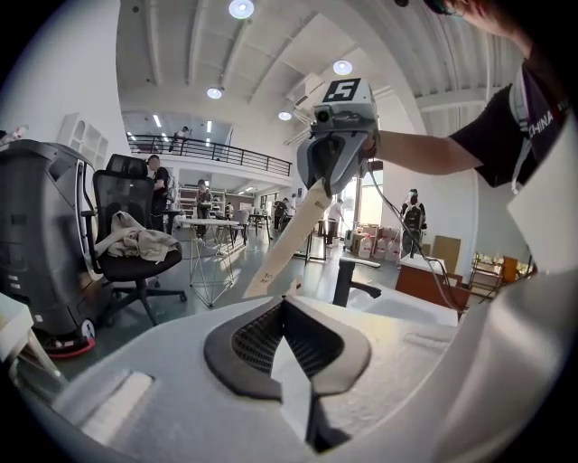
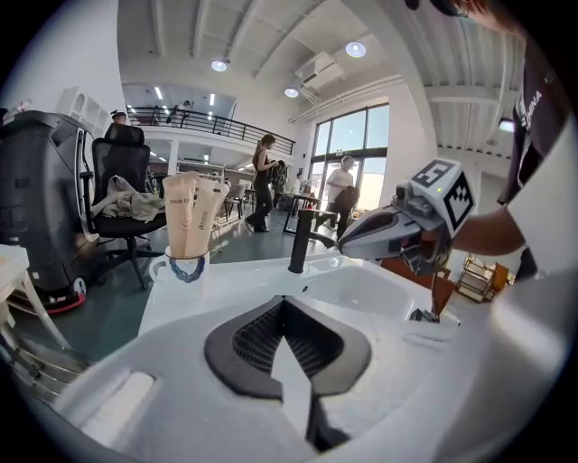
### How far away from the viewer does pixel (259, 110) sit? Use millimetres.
4922

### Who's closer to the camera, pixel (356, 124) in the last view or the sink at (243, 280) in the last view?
sink at (243, 280) in the last view

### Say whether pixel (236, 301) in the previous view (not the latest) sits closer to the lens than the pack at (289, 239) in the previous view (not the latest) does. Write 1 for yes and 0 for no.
0

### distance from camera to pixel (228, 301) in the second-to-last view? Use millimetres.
1059

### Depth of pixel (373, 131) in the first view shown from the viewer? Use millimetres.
141

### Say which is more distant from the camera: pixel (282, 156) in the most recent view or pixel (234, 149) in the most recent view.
pixel (282, 156) in the most recent view

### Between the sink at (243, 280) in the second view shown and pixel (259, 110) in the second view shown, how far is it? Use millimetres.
7193

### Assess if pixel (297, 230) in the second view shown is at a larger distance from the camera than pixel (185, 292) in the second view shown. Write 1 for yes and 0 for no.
1

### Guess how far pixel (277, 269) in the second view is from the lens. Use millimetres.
381

